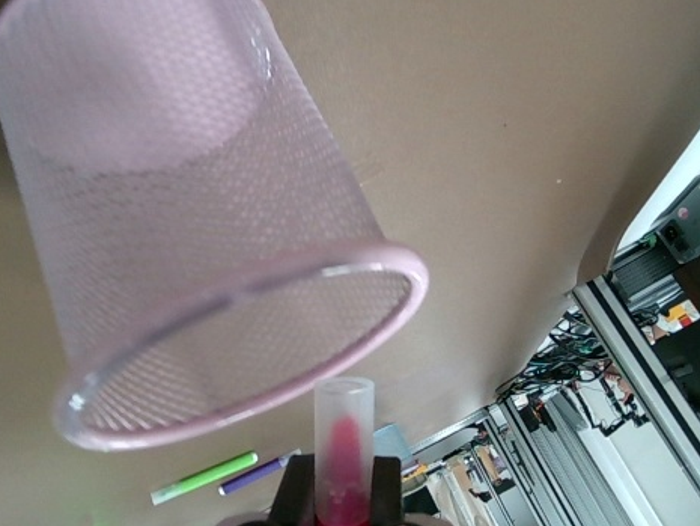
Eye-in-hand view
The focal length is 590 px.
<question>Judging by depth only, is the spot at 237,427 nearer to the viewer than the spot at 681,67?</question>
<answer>no</answer>
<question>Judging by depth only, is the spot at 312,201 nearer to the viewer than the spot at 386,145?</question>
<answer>yes</answer>
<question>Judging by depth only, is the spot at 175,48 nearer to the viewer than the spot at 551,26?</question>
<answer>yes</answer>
